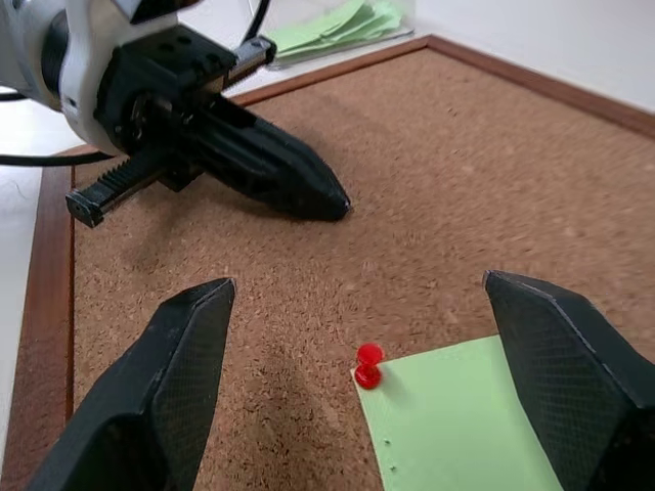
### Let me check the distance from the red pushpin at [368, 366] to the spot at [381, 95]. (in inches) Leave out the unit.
7.6

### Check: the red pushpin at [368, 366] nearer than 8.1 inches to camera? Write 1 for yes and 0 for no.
1

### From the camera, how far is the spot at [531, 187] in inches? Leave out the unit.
6.7

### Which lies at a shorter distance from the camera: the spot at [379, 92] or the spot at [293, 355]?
spot at [293, 355]

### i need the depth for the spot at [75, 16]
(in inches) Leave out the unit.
5.4

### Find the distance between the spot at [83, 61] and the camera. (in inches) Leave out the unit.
5.7

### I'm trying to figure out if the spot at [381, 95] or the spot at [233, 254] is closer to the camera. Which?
spot at [233, 254]

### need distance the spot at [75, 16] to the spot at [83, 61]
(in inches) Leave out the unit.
0.6

